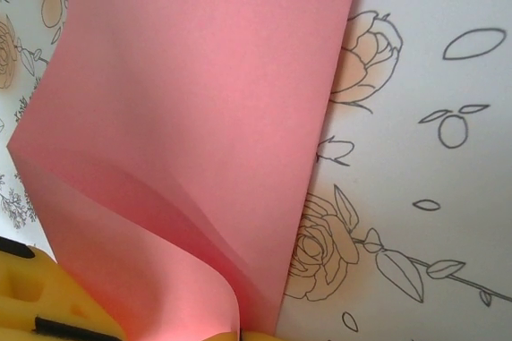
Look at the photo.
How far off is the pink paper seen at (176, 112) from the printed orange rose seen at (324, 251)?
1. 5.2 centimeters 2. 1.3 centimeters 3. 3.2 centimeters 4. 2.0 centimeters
1
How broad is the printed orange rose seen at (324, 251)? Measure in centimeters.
1.4 centimeters.
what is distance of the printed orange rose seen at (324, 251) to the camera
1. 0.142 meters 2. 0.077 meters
2
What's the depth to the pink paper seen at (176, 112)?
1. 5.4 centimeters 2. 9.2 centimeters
2
